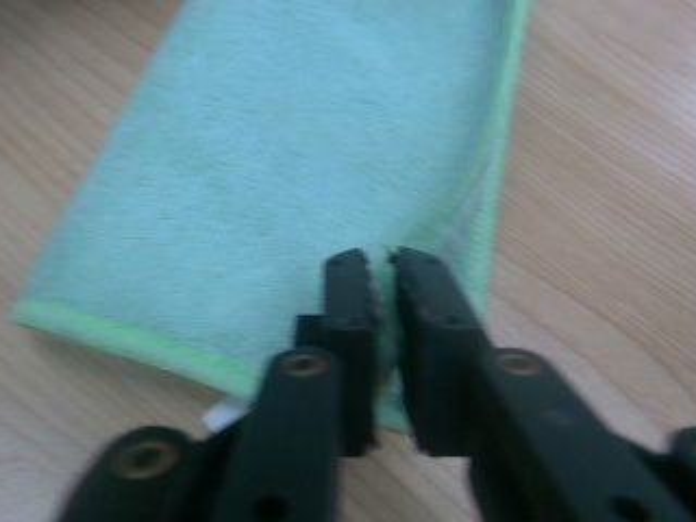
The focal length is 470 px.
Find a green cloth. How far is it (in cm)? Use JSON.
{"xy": [292, 153], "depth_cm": 15.4}
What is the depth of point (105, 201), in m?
0.143
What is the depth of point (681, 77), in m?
0.168
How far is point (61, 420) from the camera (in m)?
0.127
